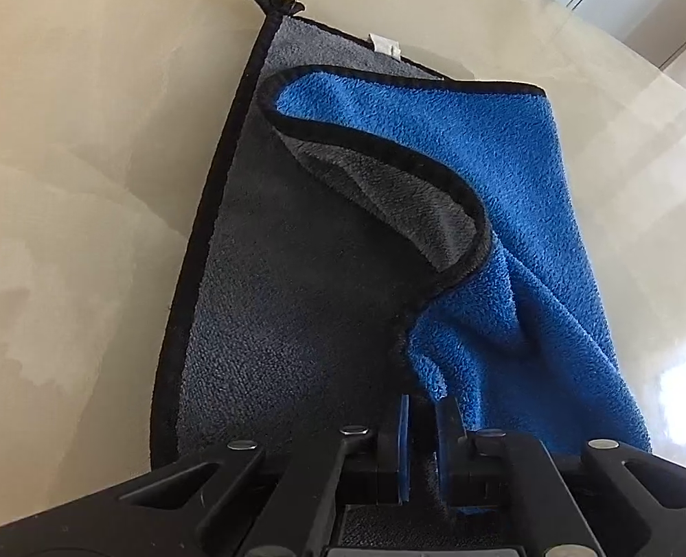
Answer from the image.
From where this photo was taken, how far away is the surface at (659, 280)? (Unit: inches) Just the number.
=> 13.3
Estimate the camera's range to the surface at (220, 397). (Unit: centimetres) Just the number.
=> 17.3
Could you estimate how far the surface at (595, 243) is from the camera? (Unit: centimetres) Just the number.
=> 32.4
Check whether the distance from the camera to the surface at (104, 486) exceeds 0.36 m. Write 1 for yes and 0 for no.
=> 0
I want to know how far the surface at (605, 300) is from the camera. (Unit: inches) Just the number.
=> 11.9
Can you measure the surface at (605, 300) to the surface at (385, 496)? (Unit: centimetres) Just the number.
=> 26.5
